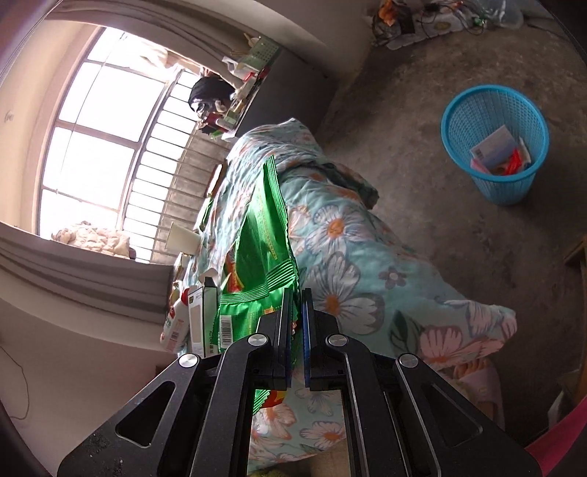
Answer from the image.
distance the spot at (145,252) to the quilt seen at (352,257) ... 271.8 centimeters
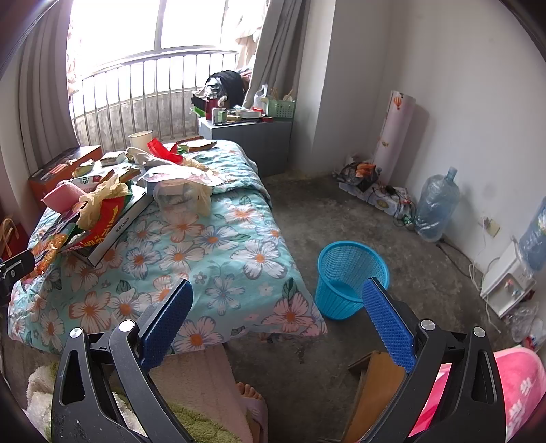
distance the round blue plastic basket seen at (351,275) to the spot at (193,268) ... 70.0 centimeters
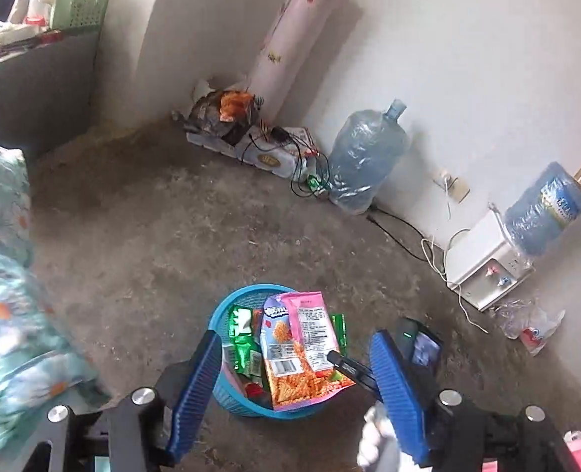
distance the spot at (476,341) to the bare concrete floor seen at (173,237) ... 125.3 centimeters
